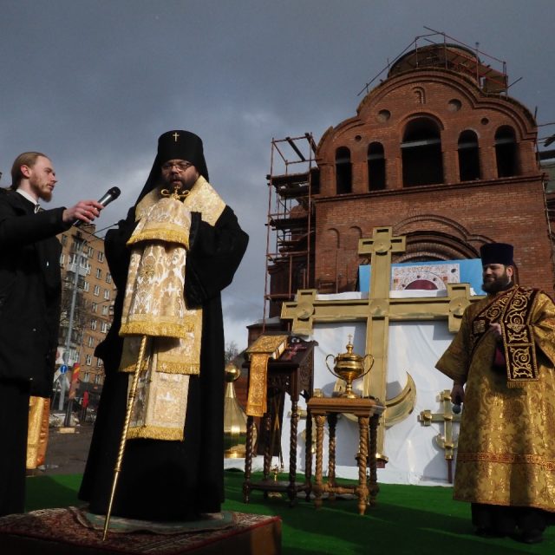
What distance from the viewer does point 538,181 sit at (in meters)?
15.3

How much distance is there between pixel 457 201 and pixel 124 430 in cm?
1493

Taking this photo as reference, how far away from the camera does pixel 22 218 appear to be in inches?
104

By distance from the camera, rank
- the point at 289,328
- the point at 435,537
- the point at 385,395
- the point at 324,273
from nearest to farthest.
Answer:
the point at 435,537 < the point at 385,395 < the point at 289,328 < the point at 324,273

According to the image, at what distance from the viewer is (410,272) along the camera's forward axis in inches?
518

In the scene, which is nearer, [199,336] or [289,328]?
[199,336]

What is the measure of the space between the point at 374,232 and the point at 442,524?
19.4ft

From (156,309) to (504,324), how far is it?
2.92m

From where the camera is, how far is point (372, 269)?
9258 mm

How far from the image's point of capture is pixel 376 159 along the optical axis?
18.2m

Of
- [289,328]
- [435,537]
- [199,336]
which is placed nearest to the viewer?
[199,336]

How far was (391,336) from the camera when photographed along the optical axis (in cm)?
860

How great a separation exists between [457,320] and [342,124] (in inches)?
440

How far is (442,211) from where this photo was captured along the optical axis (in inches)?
623

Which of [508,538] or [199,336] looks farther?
[508,538]

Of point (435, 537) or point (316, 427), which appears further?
point (316, 427)

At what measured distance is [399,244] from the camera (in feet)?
30.6

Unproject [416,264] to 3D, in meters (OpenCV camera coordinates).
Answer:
(3.44, -0.31, 13.25)

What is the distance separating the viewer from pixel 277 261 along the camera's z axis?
62.9 ft

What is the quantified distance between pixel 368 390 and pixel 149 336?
19.5 feet

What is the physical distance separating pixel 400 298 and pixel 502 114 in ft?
35.3

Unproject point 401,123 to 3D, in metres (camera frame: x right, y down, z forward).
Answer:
(4.01, -5.00, 17.39)

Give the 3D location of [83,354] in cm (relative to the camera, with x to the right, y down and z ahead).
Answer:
(-1812, 717, 5006)
